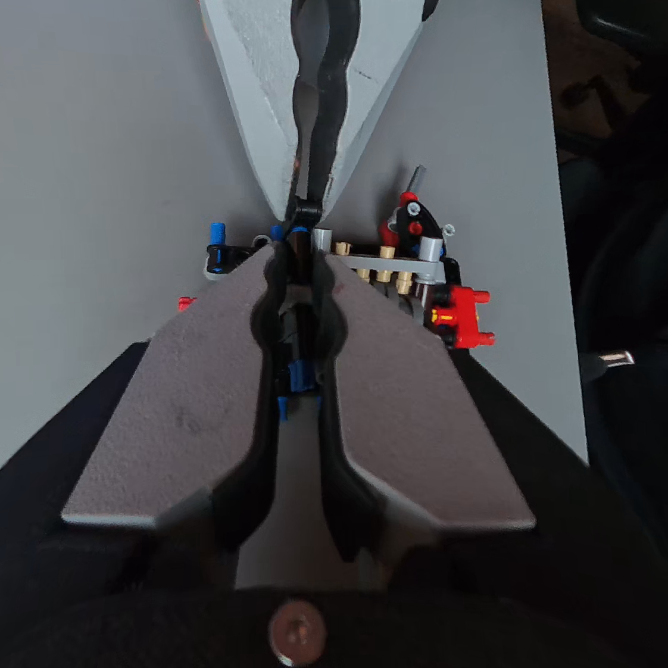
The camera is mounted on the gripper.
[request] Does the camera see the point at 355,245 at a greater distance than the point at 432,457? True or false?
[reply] true
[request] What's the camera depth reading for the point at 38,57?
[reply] 16.2cm
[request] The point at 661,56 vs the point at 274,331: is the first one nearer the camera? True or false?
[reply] false
